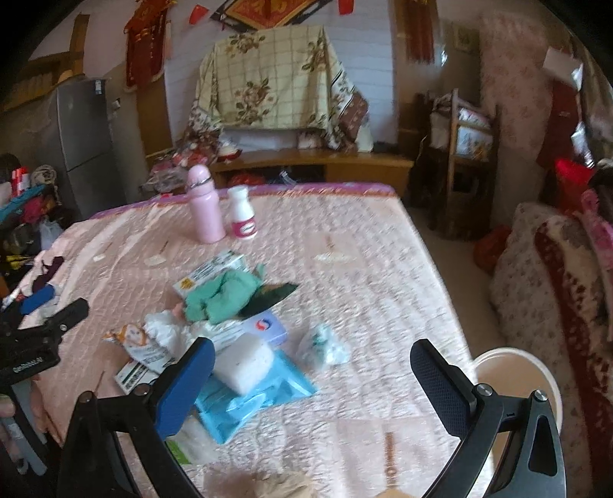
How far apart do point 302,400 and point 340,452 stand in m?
0.070

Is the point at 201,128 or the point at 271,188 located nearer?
the point at 271,188

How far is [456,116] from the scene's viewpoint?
0.899 m

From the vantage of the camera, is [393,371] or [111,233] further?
[111,233]

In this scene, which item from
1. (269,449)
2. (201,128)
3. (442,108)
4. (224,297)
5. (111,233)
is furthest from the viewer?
(201,128)

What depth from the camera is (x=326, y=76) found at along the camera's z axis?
108.5 cm

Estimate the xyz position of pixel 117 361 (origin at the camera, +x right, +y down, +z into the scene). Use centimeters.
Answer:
(-28.6, 13.6, 24.1)

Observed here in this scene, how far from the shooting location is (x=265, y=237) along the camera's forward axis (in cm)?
48.3

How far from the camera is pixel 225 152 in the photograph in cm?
137.2

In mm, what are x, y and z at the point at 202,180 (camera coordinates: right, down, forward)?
(-212, -174, 402)

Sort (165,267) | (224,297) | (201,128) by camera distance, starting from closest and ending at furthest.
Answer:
(224,297)
(165,267)
(201,128)

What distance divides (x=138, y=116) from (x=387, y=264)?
89.82 inches

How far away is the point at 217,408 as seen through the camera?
0.187 meters

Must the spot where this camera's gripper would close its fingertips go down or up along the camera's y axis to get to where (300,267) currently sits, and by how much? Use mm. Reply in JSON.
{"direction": "up", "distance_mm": 40}

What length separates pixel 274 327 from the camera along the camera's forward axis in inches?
10.85

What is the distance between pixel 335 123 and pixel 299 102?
28.3 centimetres

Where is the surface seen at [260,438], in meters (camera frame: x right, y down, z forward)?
(-0.049, 0.167, 0.184)

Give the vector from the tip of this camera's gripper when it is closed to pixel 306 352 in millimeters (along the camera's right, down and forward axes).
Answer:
(-6, 55, 120)

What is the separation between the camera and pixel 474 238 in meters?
1.234

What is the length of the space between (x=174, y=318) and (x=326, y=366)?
0.199 m

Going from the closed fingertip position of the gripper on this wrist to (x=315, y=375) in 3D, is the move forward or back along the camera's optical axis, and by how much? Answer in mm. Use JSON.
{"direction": "forward", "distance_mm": 113}

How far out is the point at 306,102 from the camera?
4.035 feet

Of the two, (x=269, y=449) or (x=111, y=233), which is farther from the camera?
(x=111, y=233)

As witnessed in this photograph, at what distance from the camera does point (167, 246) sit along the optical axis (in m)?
0.484

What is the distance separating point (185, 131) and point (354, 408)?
5.842 feet

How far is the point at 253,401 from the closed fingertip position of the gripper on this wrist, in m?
0.129

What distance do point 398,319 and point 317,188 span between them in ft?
1.744
